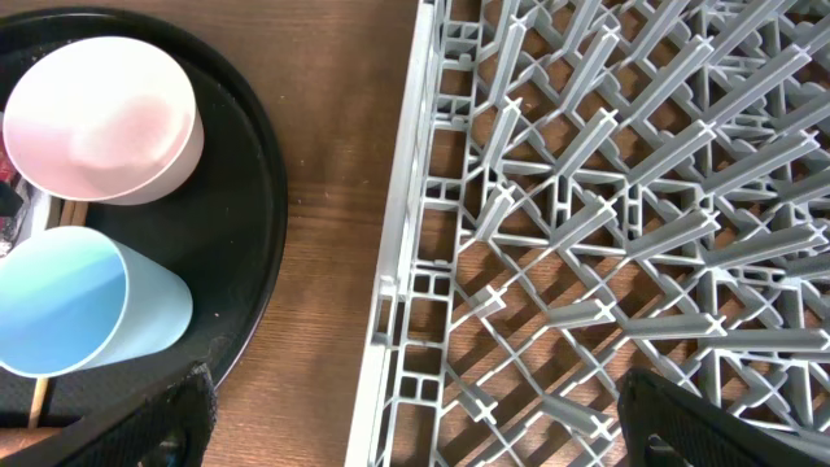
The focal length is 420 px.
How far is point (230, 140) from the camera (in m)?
0.330
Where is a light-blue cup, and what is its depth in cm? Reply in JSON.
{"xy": [96, 306], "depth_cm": 26.9}
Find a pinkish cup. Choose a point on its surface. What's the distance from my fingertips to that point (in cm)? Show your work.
Where the fingertips would meet: at (410, 387), depth ≈ 9.5 cm
Pinkish cup: at (101, 122), depth ≈ 32.3 cm
Ahead = object depth - fingertip depth = 32.3 - 9.5 = 22.8 cm
Right of the fingertips ≈ -24.0 cm
Down from the fingertips ≈ -12.0 cm
Distance = sqrt(ahead^2 + right^2 + down^2) = sqrt(22.8^2 + (-24.0)^2 + (-12.0)^2) = 35.2 cm
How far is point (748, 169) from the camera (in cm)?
25.8
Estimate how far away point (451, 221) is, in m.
0.308
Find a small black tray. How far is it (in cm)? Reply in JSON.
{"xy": [209, 231], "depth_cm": 31.2}
